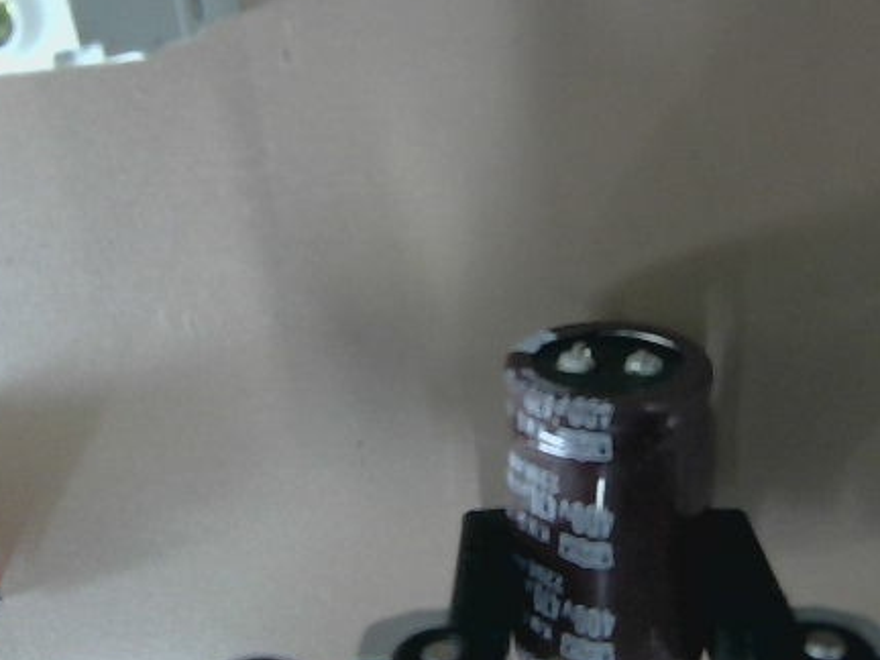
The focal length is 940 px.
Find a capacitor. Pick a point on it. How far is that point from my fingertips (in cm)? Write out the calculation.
Where the fingertips would meet: at (602, 569), depth ≈ 16.0 cm
Capacitor: at (608, 400), depth ≈ 12.9 cm
Ahead = object depth − fingertip depth = 12.9 − 16.0 = -3.1 cm
Right of the fingertips ≈ -0.1 cm
Down from the fingertips ≈ -3.5 cm
Straight-line distance = √(ahead² + right² + down²) = √((-3.1)² + (-0.1)² + (-3.5)²) = 4.7 cm
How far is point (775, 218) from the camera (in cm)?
14.4
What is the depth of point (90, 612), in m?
0.186
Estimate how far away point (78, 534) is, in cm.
18.0
